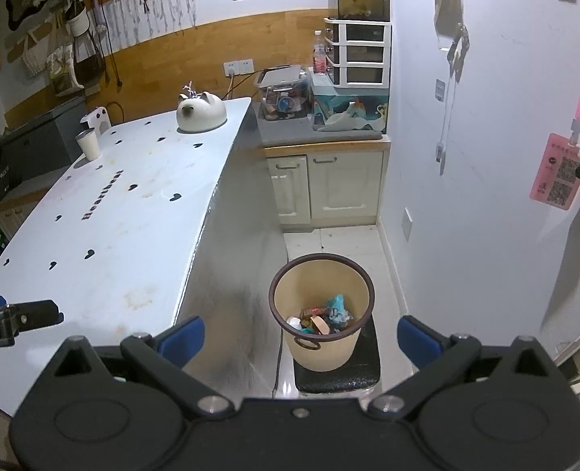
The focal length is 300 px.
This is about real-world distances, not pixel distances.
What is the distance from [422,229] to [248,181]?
58.5 cm

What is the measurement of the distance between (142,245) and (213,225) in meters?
0.146

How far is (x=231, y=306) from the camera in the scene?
625 mm

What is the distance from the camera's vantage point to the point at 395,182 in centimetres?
120.5

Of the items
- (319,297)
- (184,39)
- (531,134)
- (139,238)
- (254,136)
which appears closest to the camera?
(531,134)

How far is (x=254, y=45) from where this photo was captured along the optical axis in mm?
1440

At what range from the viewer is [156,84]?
156.0cm

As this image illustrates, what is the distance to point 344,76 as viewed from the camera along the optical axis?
106.9 centimetres

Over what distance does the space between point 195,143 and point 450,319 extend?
2.907ft

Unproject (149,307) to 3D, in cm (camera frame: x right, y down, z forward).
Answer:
(-21.3, 10.7, 40.5)

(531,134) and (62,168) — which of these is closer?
(531,134)

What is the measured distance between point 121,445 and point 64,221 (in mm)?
818

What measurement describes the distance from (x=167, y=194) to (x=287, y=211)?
35.94 inches

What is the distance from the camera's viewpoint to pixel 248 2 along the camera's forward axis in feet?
4.159

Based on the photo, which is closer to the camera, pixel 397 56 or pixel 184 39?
pixel 397 56

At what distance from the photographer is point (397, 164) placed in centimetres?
114.6

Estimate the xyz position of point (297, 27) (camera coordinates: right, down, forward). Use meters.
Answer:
(0.025, -1.156, 1.366)

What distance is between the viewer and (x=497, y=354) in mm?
68

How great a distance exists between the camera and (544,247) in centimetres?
34.0

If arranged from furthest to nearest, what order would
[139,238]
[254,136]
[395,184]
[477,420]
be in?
[395,184], [254,136], [139,238], [477,420]

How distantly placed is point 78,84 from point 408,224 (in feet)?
6.841

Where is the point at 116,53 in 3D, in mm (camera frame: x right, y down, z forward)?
(-1103, -1146, 1383)
